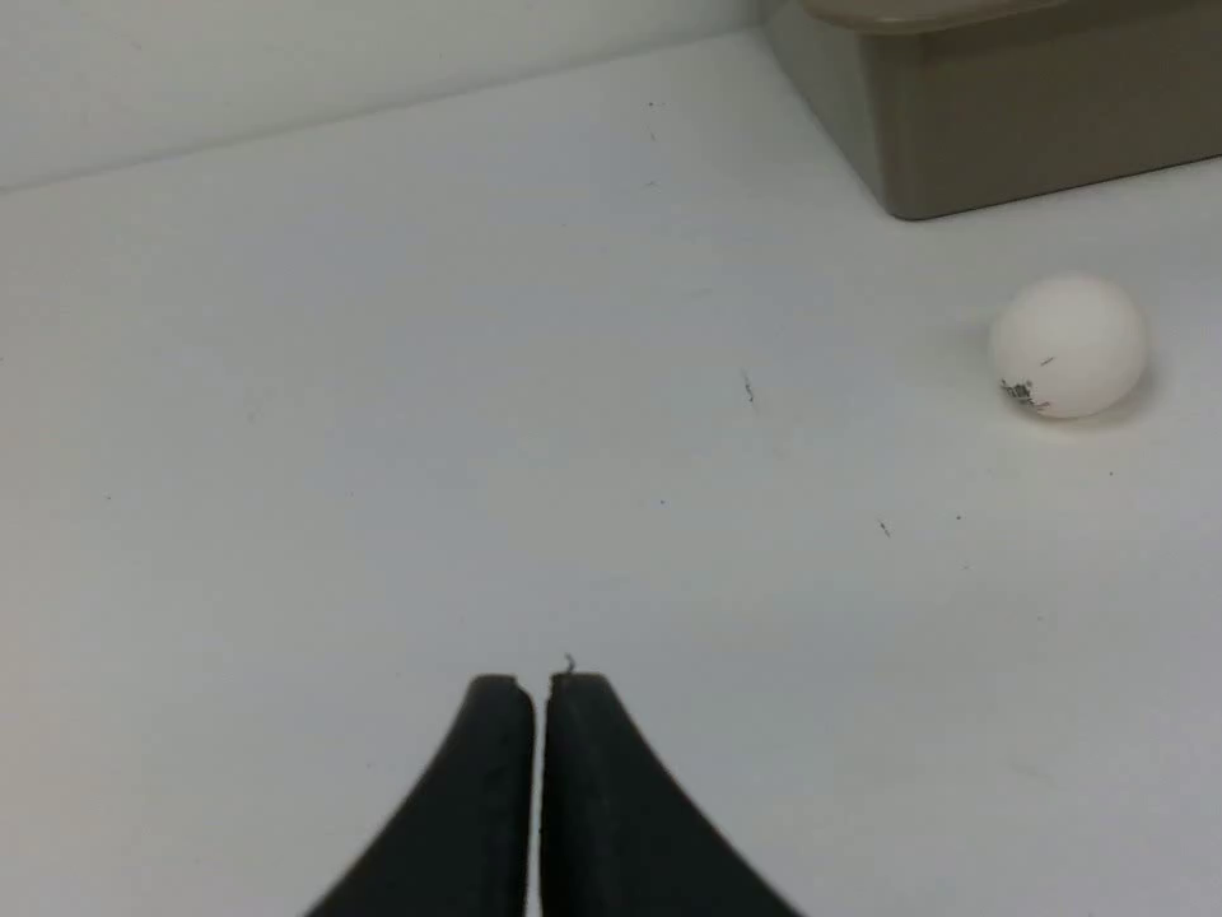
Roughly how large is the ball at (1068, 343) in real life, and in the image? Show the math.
True size ≈ 3.9 cm
Edges: (1045, 281), (1095, 414)
Size in pixels = √((1095 - 1045)² + (414 - 281)²) = 142 px
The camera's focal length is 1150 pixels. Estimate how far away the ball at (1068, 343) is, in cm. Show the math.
Distance = focal length · true size / size in pixels = 1150 · 3.9 / 142 = 31.6 cm
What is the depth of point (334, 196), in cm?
49.1
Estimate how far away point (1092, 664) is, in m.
0.265
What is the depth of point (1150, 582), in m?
0.279
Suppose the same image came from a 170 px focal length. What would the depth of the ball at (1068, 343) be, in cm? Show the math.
Distance = focal length · true size / size in pixels = 170 · 3.9 / 142 = 4.7 cm
